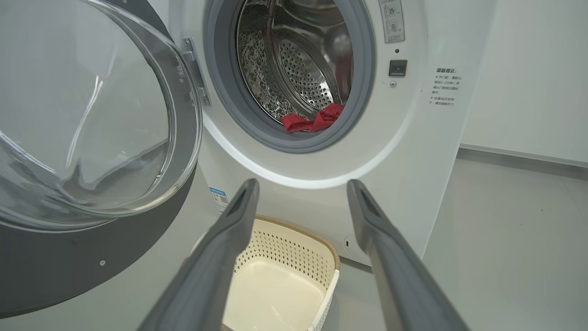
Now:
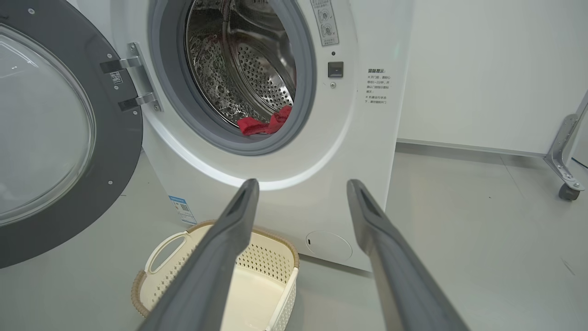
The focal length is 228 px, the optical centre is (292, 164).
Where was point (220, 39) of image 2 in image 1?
[264, 35]
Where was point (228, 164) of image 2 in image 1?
[271, 161]
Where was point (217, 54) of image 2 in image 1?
[260, 50]
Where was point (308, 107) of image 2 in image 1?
[363, 106]
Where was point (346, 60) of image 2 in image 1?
[411, 58]
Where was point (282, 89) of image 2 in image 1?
[322, 86]
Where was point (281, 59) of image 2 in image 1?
[324, 55]
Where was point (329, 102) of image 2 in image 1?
[386, 102]
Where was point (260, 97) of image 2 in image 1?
[299, 94]
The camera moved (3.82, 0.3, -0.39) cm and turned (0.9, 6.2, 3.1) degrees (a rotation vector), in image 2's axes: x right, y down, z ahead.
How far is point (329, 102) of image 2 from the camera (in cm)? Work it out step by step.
Same point in image 1: (386, 102)
Lens distortion: small
Without the rotation = (386, 102) rotated by (-0.9, -6.2, -3.1) degrees = (355, 104)
Shift in x = 355 − 329 = 26 px
Pixels from centre = 355 − 292 = 63 px
Depth = (focal length × move right − pixels from centre × move ahead) / shift = (228 × 3.82 − 63 × (-0.39)) / 26 = (870.96 − (-24.57)) / 26 = 895.53 / 26 = 34.4 cm
